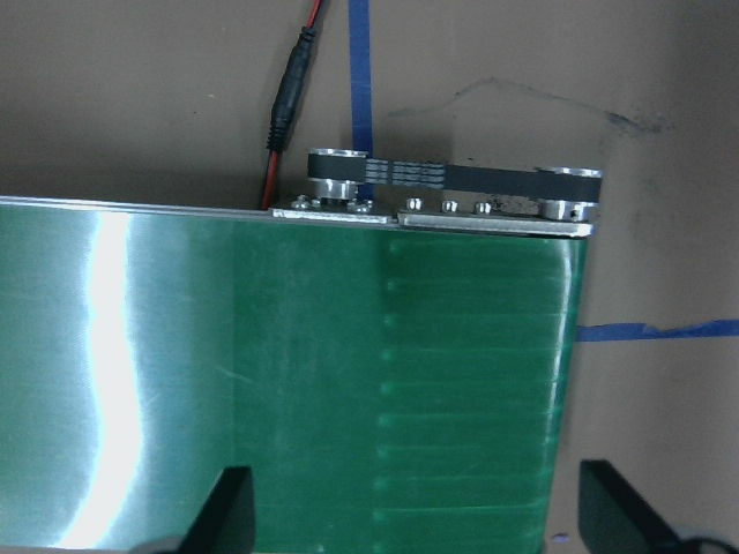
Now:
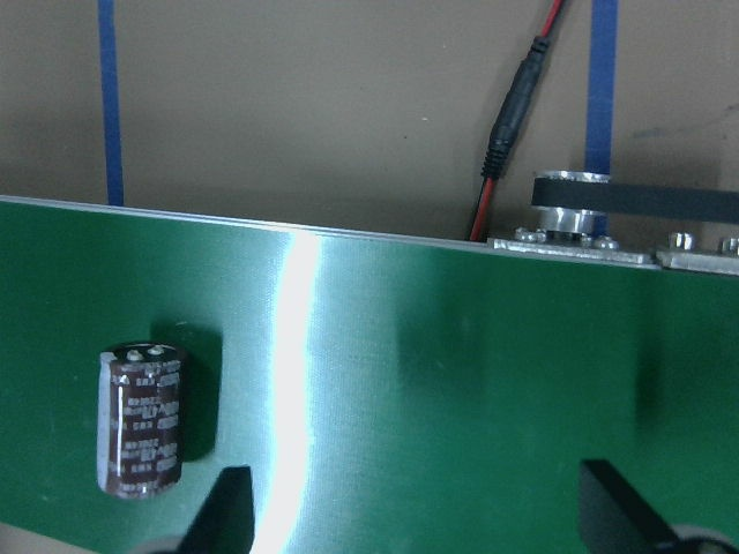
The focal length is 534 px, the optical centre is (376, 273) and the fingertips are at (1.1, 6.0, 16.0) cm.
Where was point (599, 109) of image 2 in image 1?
[360, 91]
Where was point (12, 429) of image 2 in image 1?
out of view
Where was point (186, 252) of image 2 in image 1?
[2, 235]
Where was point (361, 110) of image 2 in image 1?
[151, 87]
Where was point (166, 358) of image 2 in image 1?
out of view
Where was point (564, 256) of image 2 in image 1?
[327, 221]
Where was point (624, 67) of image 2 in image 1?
[377, 57]
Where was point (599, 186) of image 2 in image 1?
[358, 160]
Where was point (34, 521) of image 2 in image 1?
out of view
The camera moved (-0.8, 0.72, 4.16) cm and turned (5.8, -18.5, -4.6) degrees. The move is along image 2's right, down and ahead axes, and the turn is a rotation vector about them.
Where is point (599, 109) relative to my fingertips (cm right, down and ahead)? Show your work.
Match in image 1: (360, 91)
Lens distortion: small
With the camera's turn undone = (360, 91) rotated by (-5.8, 18.5, 4.6) degrees = (548, 149)
Disparity in x = 548 - 599 = -51 px
Pixels from centre = 548 - 376 = 172 px
Depth = (focal length * move right - pixels from centre * move ahead) / disparity = (534 * (-0.8) - 172 * 4.16) / (-51) = (-427.2 - 715.52) / (-51) = -1142.72 / (-51) = 22.4 cm
Right of the camera = (x - centre x) * depth / focal length = (599 - 376) * 22.4 / 534 = 9.4 cm
Down from the camera = (y - centre y) * depth / focal length = (109 - 273) * 22.4 / 534 = -6.9 cm
From the fingertips = (right, down, depth) - fingertips = (9.4, -6.9, 22.4) - (1.1, 6.0, 16.0) = (8.3, -12.9, 6.4) cm
Between the fingers? no
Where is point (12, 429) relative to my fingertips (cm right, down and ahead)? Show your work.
Match in image 1: out of view, so can't triangulate
Estimated depth: about 24.2 cm
Right of the camera = (x - centre x) * depth / focal length = (12 - 376) * 24.2 / 534 = -16.5 cm
Down from the camera = (y - centre y) * depth / focal length = (429 - 273) * 24.2 / 534 = 7.1 cm
From the fingertips = (right, down, depth) - fingertips = (-16.5, 7.1, 24.2) - (1.1, 6.0, 16.0) = (-17.6, 1.1, 8.2) cm
Between the fingers? no
